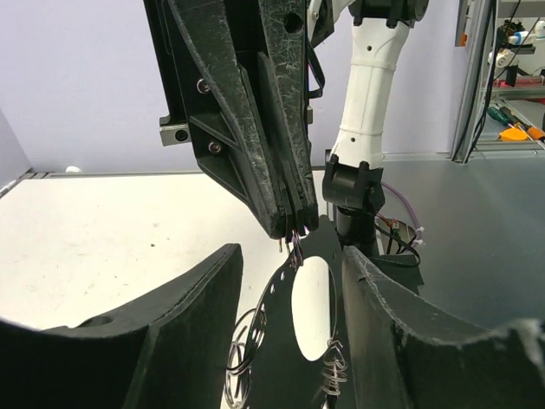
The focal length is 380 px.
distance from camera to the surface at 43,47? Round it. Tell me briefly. 81 cm from the camera.
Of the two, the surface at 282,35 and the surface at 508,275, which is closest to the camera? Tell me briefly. The surface at 282,35.
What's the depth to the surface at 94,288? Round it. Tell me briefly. It's roughly 60 cm from the lens.
